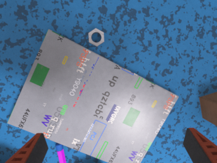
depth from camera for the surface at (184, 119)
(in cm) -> approximately 22.4 cm
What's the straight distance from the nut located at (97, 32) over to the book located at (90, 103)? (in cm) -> approximately 9.4 cm
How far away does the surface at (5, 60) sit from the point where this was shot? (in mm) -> approximately 186 mm
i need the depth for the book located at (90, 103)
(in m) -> approximately 0.197 m
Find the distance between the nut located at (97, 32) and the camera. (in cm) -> approximately 18.2 cm
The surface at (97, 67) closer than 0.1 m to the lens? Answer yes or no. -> no
